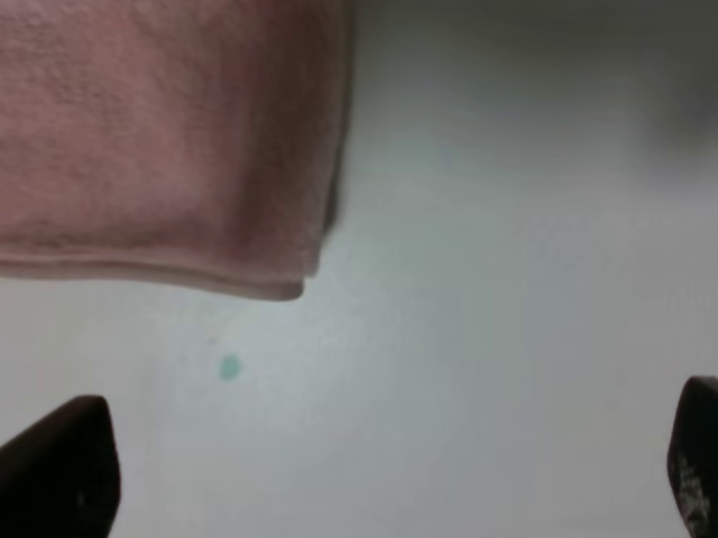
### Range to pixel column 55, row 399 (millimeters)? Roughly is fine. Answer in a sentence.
Its depth is about 203 mm.

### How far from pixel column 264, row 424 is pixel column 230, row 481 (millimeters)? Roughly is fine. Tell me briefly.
Straight line: 24 mm.

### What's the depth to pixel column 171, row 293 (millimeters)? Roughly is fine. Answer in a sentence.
I'd estimate 188 mm.

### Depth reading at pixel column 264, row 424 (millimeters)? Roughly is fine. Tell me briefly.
202 mm, roughly.

